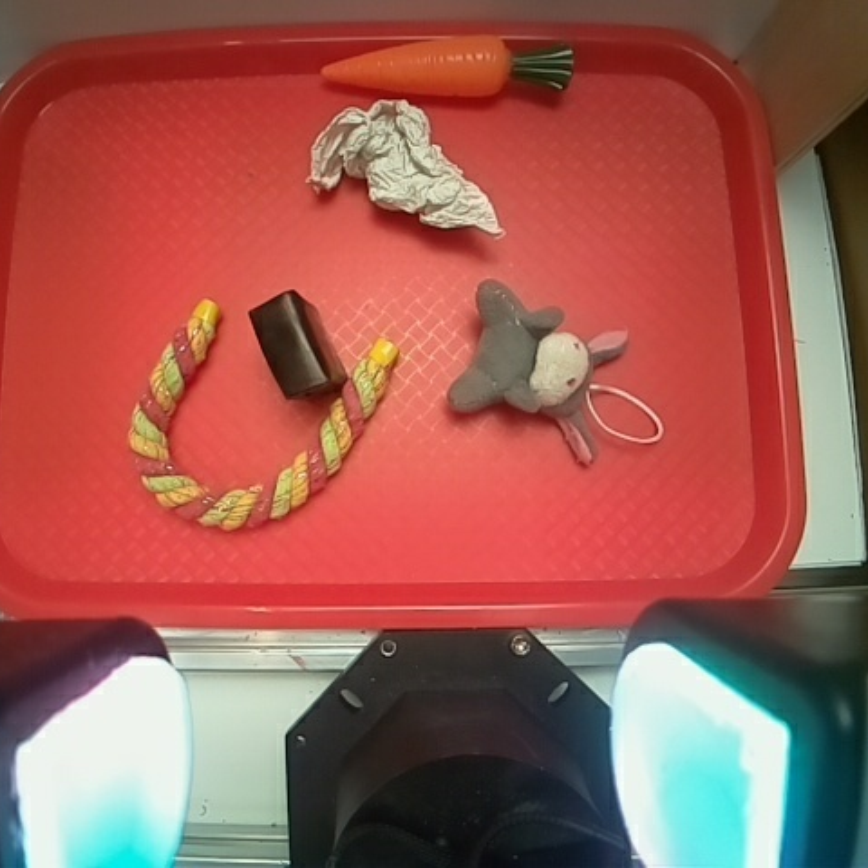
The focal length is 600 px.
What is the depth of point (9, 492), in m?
0.300
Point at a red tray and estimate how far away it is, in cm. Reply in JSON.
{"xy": [100, 163], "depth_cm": 31.4}
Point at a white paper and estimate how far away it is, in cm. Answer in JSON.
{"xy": [400, 163], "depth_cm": 29.4}
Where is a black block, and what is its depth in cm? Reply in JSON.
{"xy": [295, 344], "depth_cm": 26.5}
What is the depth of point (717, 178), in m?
0.308
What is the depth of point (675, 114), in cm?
31.1
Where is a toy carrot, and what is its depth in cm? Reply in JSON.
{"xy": [445, 69], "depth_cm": 30.1}
